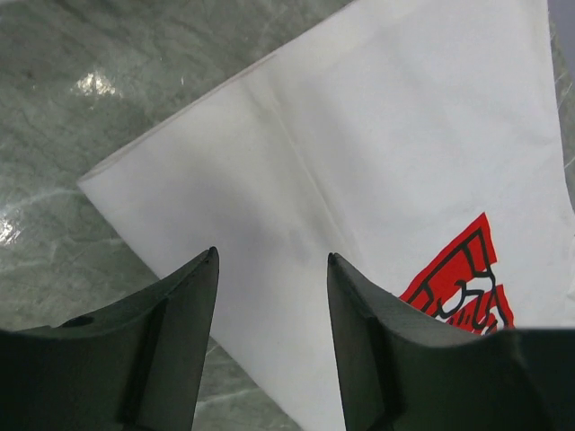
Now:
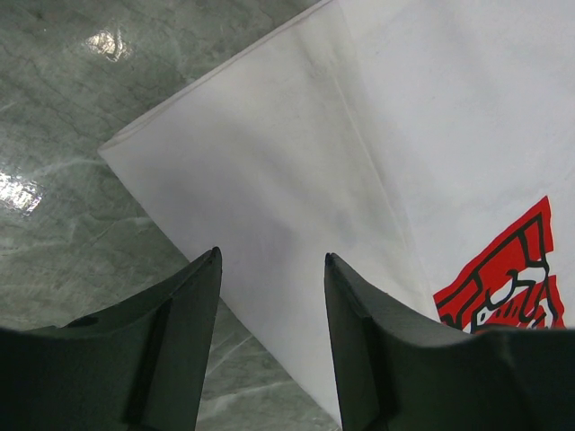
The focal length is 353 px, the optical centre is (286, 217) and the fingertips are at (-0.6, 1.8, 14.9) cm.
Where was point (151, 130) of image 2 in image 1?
[123, 164]
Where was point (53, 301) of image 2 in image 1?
[35, 315]
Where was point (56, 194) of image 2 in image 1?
[39, 220]
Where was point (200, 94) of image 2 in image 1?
[165, 134]
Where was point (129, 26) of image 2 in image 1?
[104, 81]
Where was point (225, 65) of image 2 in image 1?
[185, 109]
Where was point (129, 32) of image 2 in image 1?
[104, 86]
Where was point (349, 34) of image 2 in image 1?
[289, 83]
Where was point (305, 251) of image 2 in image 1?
[265, 267]
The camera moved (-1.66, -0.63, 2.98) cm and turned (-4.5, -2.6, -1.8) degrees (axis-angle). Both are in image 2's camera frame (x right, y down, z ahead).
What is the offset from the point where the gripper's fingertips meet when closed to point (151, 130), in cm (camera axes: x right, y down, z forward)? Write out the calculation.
Match in image 1: (123, 164)
Lens distortion: small
With the camera's turn undone = (123, 164) rotated by (4.5, 2.6, 1.8) degrees = (142, 132)
Shift in x = 142 − 151 = -9 px, too small to triangulate
Depth by eye ≈ 15.4 cm
Right of the camera = (x − centre x) × depth / focal length = (151 − 286) × 15.4 / 353 = -5.9 cm
Down from the camera = (y − centre y) × depth / focal length = (130 − 217) × 15.4 / 353 = -3.8 cm
Offset = (right, down, depth) − fingertips = (-5.9, -3.8, 15.4) − (-0.6, 1.8, 14.9) = (-5.3, -5.6, 0.5) cm
Is that point where the fingertips would close? no
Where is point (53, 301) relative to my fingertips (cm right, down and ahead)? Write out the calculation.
Match in image 1: (35, 315)
Lens distortion: small
With the camera's turn undone = (35, 315) rotated by (4.5, 2.6, 1.8) degrees = (60, 276)
Shift in y = 276 − 301 = -25 px
Pixels from centre = 276 − 217 = 59 px
Depth = (focal length × move down − pixels from centre × move ahead) / shift = (353 × (-0.63) − 59 × 2.98) / (-25) = (-222.39 − 175.82) / (-25) = -398.21 / (-25) = 15.9 cm
Right of the camera = (x − centre x) × depth / focal length = (53 − 286) × 15.9 / 353 = -10.5 cm
Down from the camera = (y − centre y) × depth / focal length = (301 − 217) × 15.9 / 353 = 3.8 cm
Offset = (right, down, depth) − fingertips = (-10.5, 3.8, 15.9) − (-0.6, 1.8, 14.9) = (-9.9, 2.0, 1.0) cm
Is that point where the fingertips would close? no
